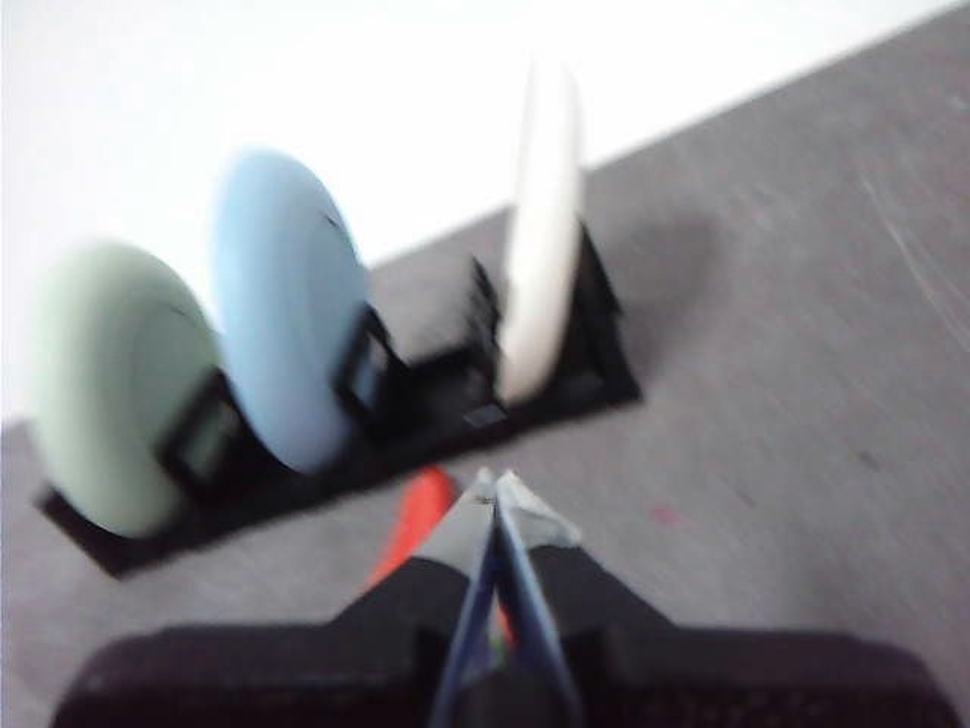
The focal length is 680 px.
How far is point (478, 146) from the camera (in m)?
0.717
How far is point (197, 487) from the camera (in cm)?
47.2
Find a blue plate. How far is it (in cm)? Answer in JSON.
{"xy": [291, 279], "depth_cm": 36.9}
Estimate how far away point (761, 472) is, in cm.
31.2
